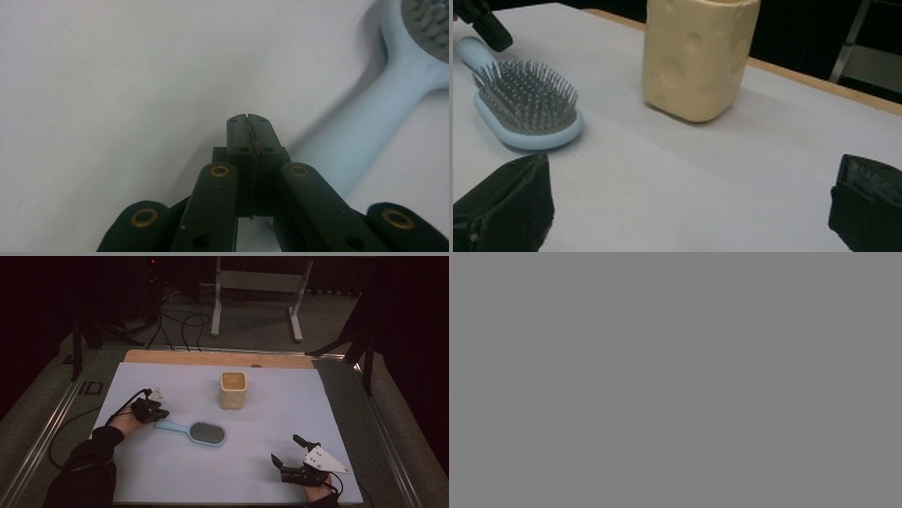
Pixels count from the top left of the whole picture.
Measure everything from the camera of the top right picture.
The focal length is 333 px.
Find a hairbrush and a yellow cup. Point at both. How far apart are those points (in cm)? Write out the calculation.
Hairbrush: at (526, 98), depth: about 26.5 cm
Yellow cup: at (701, 48), depth: about 27.5 cm
Gap across the image: about 14.7 cm
Depth gap = 27.5 - 26.5 = 1.0 cm
Distance = sqrt(gap across the image^2 + depth gap^2) = sqrt(14.7^2 + 1.0^2) = 14.7 cm
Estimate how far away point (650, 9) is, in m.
0.284
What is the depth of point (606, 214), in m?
0.217
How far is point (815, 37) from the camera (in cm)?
150.1
